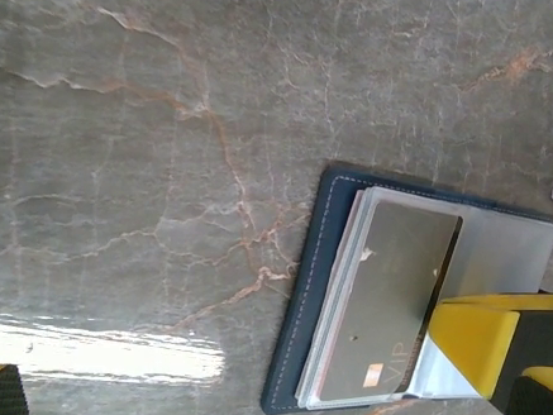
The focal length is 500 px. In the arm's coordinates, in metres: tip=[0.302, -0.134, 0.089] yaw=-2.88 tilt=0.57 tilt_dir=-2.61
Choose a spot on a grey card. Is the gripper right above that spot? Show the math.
Grey card: pixel (392, 292)
Where the gripper would land: (135, 252)
Offset right in the image ≈ 0.101 m
Offset up in the image ≈ -0.037 m
Image right, in the arm's axes = (cos(yaw), sin(yaw)) = (cos(-2.88), sin(-2.88)) = (-0.966, -0.259)
Image up, in the arm's axes = (-sin(yaw), cos(yaw)) = (0.259, -0.966)
Move = offset right × image right + offset up × image up = 0.101 × (-0.966, -0.259) + (-0.037) × (0.259, -0.966) = (-0.107, 0.010) m
New position = tip + move = (0.302, -0.134) + (-0.107, 0.010) = (0.195, -0.124) m
Distance to move = √((-0.107)² + 0.010²) = 0.107 m
Lined up (within 0.02 m)? 0.107 ≥ 0.02, so no
